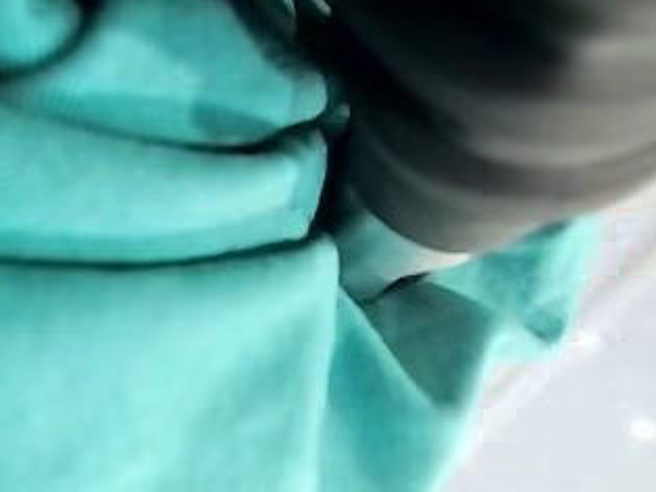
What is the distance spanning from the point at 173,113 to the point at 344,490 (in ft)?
0.202

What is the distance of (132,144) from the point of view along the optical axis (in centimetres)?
6.9

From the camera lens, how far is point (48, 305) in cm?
6.9

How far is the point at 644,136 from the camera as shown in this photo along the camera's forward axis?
85 millimetres

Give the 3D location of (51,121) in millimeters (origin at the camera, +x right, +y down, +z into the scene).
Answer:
(-30, -13, 66)

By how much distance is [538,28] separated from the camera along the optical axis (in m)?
0.071

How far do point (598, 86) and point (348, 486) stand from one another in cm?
6.4

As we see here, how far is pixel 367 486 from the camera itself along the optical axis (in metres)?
0.101

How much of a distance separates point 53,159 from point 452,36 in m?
0.046

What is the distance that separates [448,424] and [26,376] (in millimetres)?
65

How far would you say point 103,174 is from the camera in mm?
68

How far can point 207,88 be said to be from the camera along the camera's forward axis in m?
0.071

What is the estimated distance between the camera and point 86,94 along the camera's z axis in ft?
0.216

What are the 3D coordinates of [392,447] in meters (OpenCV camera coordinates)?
(0.009, 0.030, 0.103)

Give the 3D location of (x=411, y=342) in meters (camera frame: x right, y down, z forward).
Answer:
(0.013, 0.016, 0.110)

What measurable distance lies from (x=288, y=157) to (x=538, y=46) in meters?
0.030

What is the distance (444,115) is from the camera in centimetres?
8.1
